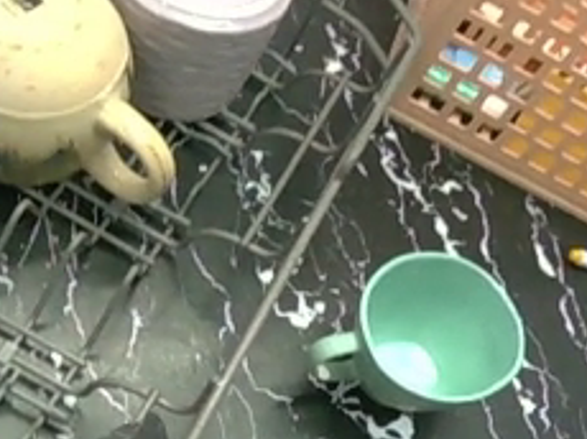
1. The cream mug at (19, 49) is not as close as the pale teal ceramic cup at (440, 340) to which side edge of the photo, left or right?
right
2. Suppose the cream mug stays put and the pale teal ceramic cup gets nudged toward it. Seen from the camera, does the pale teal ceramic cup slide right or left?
left
